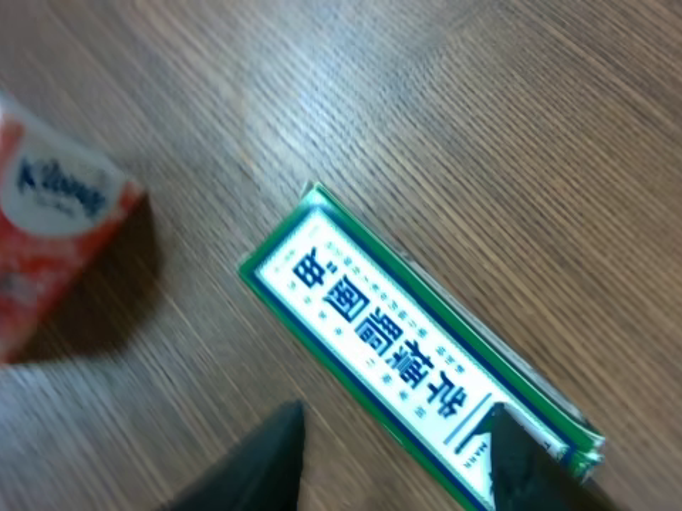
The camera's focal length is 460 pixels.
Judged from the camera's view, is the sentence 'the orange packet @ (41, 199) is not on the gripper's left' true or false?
false
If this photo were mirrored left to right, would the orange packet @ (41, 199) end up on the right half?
yes
